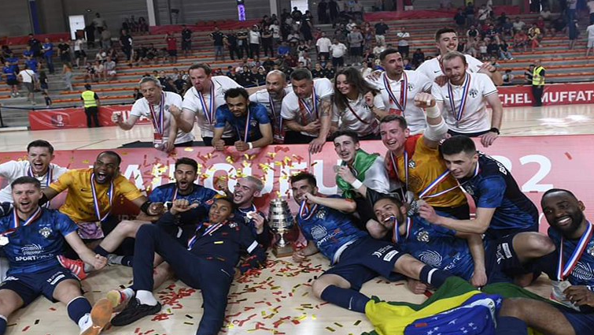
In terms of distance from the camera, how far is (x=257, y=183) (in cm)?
587

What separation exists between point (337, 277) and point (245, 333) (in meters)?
0.99

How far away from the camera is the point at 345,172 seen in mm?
4690

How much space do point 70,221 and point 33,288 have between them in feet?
2.14

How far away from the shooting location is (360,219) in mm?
4992

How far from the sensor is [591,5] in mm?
24446

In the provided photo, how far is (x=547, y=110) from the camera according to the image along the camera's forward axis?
16193mm

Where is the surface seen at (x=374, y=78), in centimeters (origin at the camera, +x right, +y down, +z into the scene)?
(93, -106, 606)

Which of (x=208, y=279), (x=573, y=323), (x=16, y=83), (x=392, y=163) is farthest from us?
(x=16, y=83)

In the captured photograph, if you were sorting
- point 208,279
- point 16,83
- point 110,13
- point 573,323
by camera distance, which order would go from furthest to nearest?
point 110,13
point 16,83
point 208,279
point 573,323

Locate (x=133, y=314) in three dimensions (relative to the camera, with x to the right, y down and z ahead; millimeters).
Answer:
(-1288, 1159, 3971)

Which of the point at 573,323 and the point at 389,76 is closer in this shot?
the point at 573,323

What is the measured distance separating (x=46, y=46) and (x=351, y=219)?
1025 inches

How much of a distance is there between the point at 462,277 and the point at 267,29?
22.1 meters

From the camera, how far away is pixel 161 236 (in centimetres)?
427

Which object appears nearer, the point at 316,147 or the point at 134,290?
the point at 134,290

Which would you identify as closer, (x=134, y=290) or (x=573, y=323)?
(x=573, y=323)

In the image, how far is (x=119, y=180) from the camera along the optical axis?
210 inches

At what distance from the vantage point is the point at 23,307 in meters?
4.37

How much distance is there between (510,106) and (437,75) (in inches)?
539

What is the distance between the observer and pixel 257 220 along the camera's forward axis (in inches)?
203

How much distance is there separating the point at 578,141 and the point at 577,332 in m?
2.82

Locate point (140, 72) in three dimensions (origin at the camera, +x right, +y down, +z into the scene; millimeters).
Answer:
(-7813, -4749, 25335)
